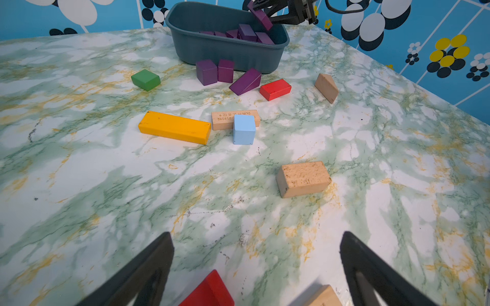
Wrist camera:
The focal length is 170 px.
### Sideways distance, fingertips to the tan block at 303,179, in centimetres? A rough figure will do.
right: 6 centimetres

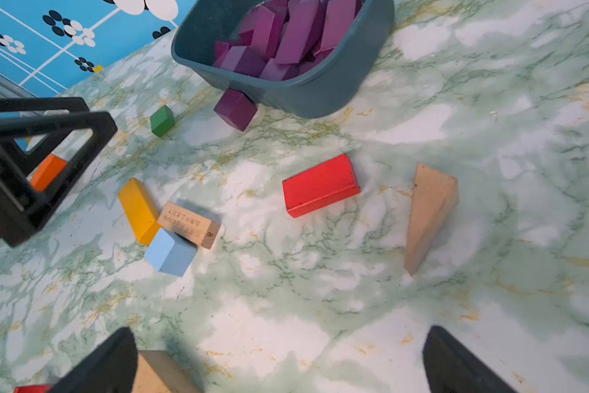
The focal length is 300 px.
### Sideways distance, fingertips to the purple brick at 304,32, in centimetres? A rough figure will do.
right: 3 centimetres

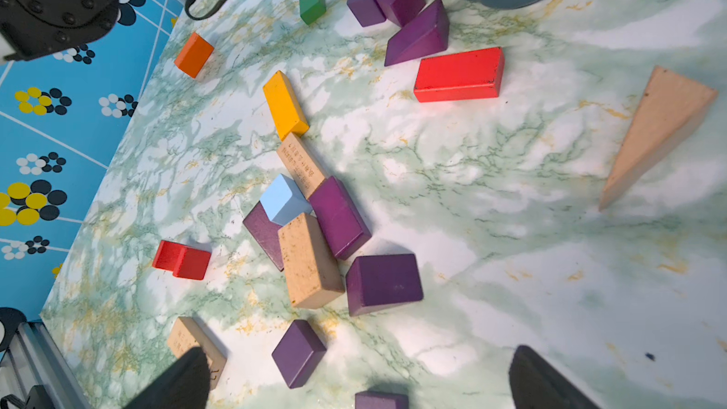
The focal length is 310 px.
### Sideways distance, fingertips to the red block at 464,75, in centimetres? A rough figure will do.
right: 8 centimetres

